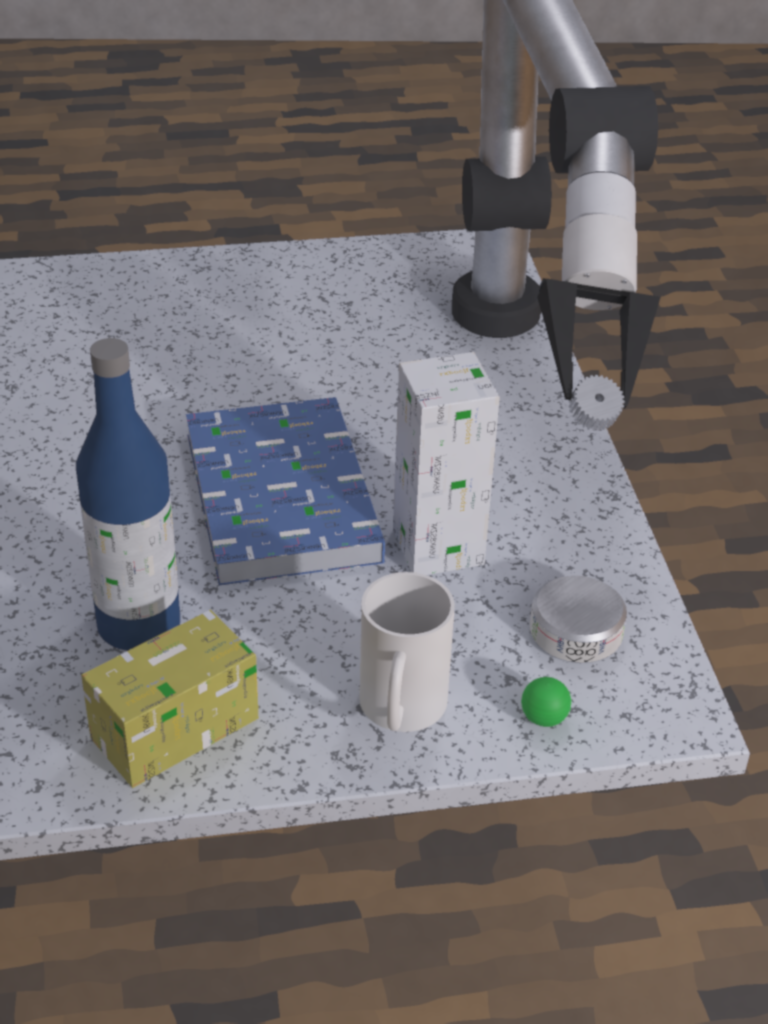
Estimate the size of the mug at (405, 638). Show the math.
Actual size ≈ 13.2 cm
Edges: (399, 731), (410, 572)
Size in the image = √((410 - 399)² + (731 - 572)²) = 159 px
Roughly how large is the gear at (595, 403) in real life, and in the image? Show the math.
Actual size ≈ 4.6 cm
Edges: (582, 424), (611, 380)
Size in the image = √((611 - 582)² + (424 - 380)²) = 53 px
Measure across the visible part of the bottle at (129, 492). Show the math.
Actual size ≈ 7.4 cm
Edges: (80, 499), (169, 487)
Size in the image = √((169 - 80)² + (499 - 487)²) = 90 px
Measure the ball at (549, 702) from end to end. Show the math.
Actual size ≈ 4.2 cm
Edges: (521, 702), (571, 702)
Size in the image = 571 - 521 = 50 px
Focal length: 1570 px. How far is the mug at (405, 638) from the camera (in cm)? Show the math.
Depth = focal length · actual size / size in the image = 1570 · 13.2 / 159 = 130.3 cm
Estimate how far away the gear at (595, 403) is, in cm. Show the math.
Depth = focal length · actual size / size in the image = 1570 · 4.6 / 53 = 136.3 cm
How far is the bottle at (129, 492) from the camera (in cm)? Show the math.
Depth = focal length · actual size / size in the image = 1570 · 7.4 / 90 = 129.1 cm
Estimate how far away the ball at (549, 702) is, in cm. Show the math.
Depth = focal length · actual size / size in the image = 1570 · 4.2 / 50 = 131.9 cm
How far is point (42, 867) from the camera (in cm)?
215.3
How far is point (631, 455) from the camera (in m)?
2.873
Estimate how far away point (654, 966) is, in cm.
205.9
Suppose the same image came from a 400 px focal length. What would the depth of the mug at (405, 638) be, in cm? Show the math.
Depth = focal length · actual size / size in the image = 400 · 13.2 / 159 = 33.2 cm
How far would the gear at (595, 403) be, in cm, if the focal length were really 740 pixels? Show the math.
Depth = focal length · actual size / size in the image = 740 · 4.6 / 53 = 64.2 cm
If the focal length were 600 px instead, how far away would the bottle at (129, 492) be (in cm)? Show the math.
Depth = focal length · actual size / size in the image = 600 · 7.4 / 90 = 49.3 cm
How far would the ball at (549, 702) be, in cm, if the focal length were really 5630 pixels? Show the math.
Depth = focal length · actual size / size in the image = 5630 · 4.2 / 50 = 472.9 cm
